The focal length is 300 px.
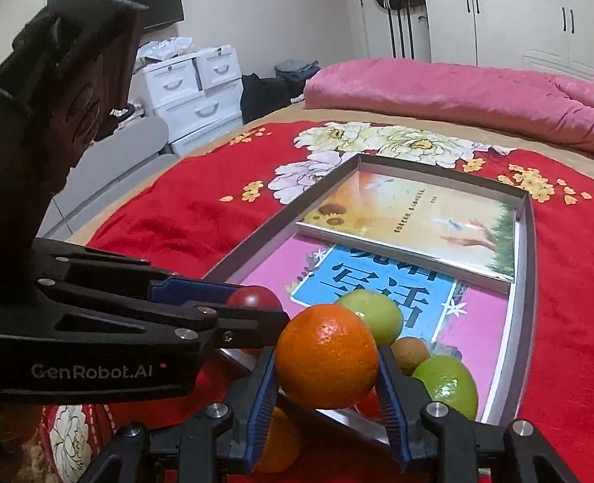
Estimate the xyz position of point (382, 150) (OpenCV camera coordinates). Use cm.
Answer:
(13.0, -14.4, 43.1)

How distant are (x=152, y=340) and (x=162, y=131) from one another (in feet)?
4.485

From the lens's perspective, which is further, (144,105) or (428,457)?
(144,105)

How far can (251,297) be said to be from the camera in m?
0.145

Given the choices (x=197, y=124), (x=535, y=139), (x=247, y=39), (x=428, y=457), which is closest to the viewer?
(x=428, y=457)

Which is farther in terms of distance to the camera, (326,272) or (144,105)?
(144,105)

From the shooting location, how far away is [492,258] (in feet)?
0.671

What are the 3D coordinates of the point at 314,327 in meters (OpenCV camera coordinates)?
(0.006, 0.030, 0.101)

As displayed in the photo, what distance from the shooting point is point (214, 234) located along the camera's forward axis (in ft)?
1.087

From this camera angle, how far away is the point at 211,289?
14.8 cm

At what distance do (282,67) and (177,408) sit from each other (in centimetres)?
241.4

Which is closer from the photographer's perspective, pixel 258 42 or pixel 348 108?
pixel 348 108

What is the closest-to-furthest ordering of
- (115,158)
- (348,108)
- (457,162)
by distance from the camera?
(457,162) < (348,108) < (115,158)

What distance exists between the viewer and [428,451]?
56 mm

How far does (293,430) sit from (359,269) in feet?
0.469

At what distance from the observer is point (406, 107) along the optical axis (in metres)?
0.621

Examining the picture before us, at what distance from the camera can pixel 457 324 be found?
0.582 feet

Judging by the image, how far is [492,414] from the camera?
12.0 cm

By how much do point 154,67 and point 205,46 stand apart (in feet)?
2.276

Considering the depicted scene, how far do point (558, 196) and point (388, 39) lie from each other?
3306mm

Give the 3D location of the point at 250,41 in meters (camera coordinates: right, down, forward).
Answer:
(-0.390, -1.519, 1.836)

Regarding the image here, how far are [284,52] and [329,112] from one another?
6.186 ft

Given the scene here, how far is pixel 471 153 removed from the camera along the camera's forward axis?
1.263 ft
